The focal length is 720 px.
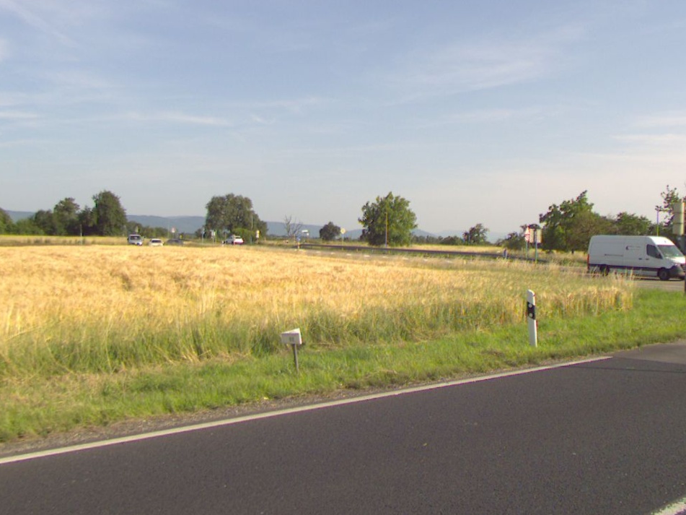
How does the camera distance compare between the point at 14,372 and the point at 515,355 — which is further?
the point at 515,355

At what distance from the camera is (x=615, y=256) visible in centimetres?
4615

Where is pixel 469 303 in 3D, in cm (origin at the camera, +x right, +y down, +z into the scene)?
(284, 99, 1624)

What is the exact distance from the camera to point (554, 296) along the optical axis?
727 inches

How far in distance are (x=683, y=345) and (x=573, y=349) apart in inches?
105

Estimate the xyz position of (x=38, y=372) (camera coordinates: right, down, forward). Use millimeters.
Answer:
(-3791, 1376, 8768)

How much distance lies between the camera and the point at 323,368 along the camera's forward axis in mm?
9142

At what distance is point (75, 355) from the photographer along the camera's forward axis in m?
9.48

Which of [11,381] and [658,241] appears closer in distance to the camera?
[11,381]

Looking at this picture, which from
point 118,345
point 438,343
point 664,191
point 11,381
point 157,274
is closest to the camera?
point 11,381

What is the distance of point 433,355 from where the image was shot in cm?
1014

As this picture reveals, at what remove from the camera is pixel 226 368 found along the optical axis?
9.36 meters

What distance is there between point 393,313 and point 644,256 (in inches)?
1358

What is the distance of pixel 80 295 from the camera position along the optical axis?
17.1 meters

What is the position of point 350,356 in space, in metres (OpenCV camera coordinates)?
(0.09, 1.38, 10.37)

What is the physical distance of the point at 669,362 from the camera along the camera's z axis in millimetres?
10685

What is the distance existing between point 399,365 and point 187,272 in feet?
48.7

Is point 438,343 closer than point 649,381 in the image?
No

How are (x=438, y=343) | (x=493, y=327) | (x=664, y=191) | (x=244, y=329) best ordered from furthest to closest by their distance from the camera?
(x=664, y=191)
(x=493, y=327)
(x=438, y=343)
(x=244, y=329)

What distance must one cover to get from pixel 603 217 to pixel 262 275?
203ft

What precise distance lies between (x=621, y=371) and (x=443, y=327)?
16.8ft

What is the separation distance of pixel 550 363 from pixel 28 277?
1525 cm

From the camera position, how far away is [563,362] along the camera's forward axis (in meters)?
10.4
